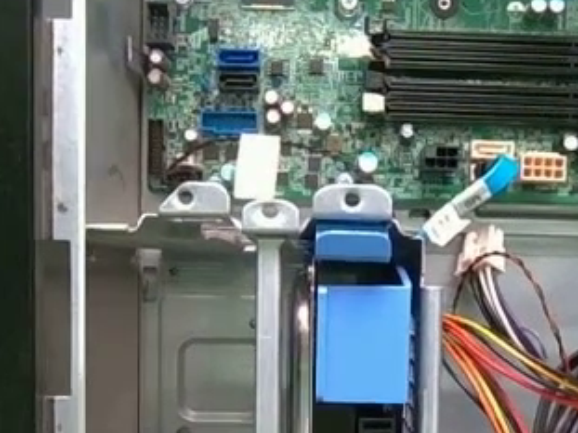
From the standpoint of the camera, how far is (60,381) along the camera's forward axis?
0.152 meters

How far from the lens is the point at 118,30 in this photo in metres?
0.279

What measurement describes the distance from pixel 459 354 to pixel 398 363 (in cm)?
10.2

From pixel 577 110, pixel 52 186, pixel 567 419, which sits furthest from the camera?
pixel 577 110

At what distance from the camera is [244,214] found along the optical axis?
0.161 m

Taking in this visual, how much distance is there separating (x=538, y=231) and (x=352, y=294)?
17.3cm

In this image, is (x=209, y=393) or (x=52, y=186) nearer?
(x=52, y=186)

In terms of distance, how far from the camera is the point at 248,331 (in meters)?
0.314

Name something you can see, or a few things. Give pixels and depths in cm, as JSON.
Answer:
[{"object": "disk", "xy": [361, 341], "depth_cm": 16.0}]

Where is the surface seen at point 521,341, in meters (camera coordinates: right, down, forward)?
(0.090, 0.048, 0.275)

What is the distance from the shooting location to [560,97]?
296mm

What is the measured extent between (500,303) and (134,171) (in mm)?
153

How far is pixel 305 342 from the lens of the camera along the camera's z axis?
168mm

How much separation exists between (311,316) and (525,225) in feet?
0.561

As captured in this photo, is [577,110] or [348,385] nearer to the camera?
[348,385]

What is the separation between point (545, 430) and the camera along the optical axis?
0.834 feet

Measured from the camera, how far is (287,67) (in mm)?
305

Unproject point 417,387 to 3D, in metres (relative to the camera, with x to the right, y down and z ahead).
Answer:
(0.030, 0.040, 0.169)
